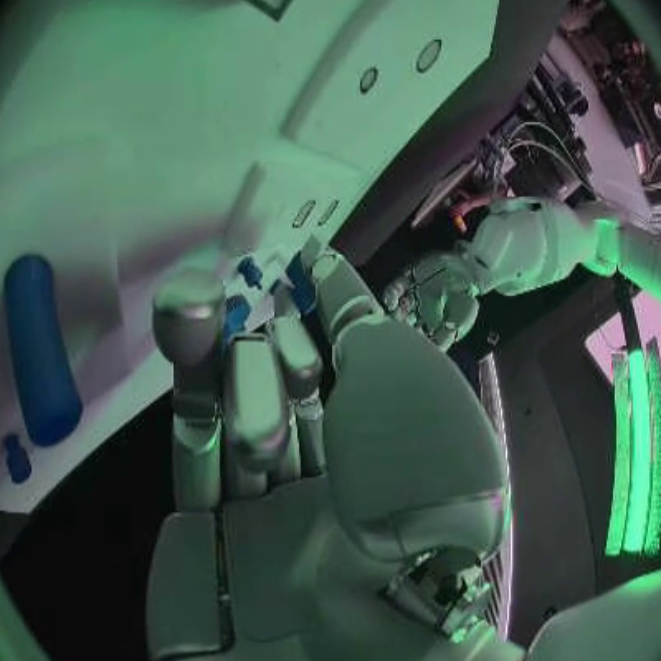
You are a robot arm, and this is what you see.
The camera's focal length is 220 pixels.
the spot at pixel (192,167) observed depth: 7.0 cm
the spot at pixel (144,253) camera distance: 7.6 cm
the spot at pixel (213,213) range from camera: 9.6 cm
the spot at pixel (190,131) camera range: 5.9 cm
the spot at pixel (233,210) camera distance: 10.6 cm
